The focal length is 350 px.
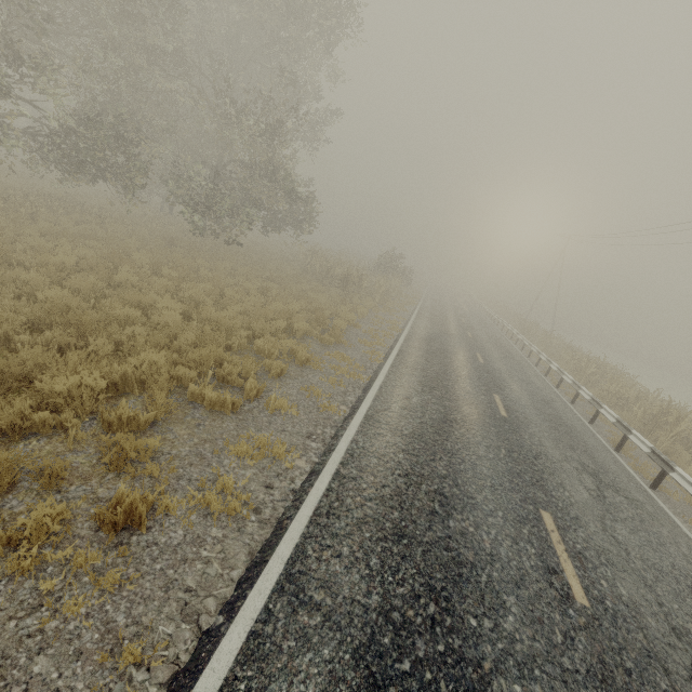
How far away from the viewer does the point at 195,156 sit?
2214 centimetres

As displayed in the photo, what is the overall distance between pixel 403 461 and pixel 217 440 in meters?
3.17

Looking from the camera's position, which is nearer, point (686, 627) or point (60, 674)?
point (60, 674)

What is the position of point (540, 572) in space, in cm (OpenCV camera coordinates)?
(260, 303, 463)

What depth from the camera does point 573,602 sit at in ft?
14.2

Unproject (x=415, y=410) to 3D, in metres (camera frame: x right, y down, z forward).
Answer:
(1.68, 1.55, 8.35)

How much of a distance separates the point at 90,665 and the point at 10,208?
17.0m

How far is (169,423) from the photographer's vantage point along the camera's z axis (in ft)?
17.7

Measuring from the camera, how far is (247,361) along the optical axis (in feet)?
24.8

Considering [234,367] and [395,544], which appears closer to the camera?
[395,544]

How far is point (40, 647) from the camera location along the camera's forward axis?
2.61 meters

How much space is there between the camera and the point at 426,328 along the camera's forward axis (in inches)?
754

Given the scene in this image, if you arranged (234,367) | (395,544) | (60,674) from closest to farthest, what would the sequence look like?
(60,674)
(395,544)
(234,367)

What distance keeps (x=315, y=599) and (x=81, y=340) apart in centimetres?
628

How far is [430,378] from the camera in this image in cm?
1096

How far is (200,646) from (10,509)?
237cm

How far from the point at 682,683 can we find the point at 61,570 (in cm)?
651

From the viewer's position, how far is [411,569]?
4059 mm

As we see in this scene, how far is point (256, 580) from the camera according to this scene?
3.46 m

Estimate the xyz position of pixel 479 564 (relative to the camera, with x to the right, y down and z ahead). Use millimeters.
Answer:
(1707, 2798, 4422)

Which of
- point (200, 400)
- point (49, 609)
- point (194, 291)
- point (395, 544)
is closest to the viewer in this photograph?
point (49, 609)

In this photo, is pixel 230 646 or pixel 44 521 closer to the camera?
pixel 230 646
